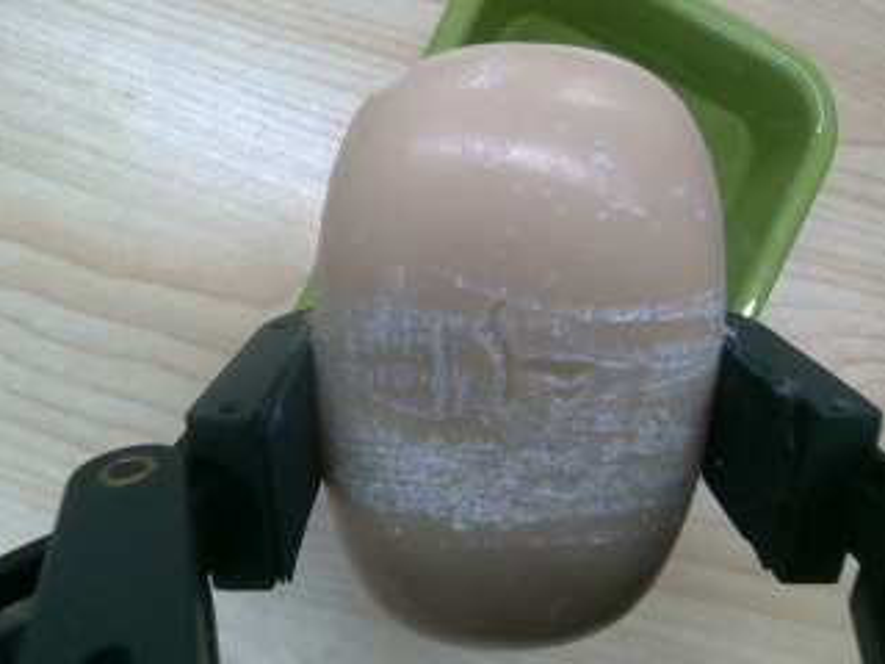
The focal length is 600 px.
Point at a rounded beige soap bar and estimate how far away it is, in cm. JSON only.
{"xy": [518, 311], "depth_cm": 6.4}
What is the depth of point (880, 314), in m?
0.172
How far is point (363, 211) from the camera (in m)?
0.066
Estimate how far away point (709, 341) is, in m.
0.075
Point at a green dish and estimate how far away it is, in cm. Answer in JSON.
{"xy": [748, 84], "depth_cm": 13.6}
